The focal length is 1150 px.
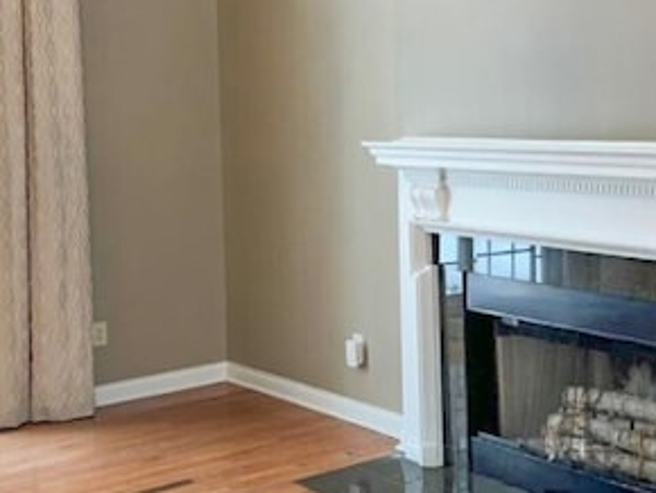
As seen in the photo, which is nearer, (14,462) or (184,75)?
(14,462)

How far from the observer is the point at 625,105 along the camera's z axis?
3.71m

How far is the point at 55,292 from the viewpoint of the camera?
5358 mm

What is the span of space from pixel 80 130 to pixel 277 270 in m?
1.19

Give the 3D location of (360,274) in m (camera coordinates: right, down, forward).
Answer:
(0.15, 0.12, 5.22)

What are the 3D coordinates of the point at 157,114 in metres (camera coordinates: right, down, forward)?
(-0.87, -0.67, 5.80)

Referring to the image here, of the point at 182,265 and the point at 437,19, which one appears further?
the point at 182,265

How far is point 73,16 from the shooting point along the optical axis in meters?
5.28

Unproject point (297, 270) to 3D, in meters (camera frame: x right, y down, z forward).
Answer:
(-0.15, 0.11, 5.61)

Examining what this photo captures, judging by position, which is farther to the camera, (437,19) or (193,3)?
(193,3)

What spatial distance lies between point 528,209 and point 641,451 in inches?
35.3

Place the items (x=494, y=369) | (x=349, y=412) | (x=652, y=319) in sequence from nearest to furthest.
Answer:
(x=652, y=319) < (x=494, y=369) < (x=349, y=412)

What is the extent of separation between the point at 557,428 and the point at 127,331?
2433 millimetres

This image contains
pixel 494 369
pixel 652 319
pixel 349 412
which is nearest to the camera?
pixel 652 319

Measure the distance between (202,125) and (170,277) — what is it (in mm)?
803

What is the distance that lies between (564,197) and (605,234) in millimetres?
198

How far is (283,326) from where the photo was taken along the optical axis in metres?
5.75

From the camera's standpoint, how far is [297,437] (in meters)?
5.14

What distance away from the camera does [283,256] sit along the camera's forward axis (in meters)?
5.69

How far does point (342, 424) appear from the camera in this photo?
17.4 ft

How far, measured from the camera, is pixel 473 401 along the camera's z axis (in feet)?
14.8

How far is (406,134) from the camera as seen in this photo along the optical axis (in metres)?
4.59

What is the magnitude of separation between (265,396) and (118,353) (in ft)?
2.52
